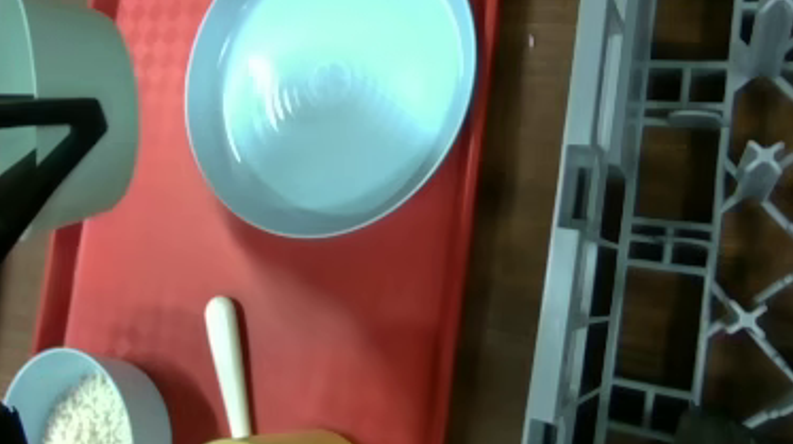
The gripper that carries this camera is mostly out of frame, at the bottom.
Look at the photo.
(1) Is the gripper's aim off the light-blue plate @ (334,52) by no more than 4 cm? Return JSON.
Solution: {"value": true}
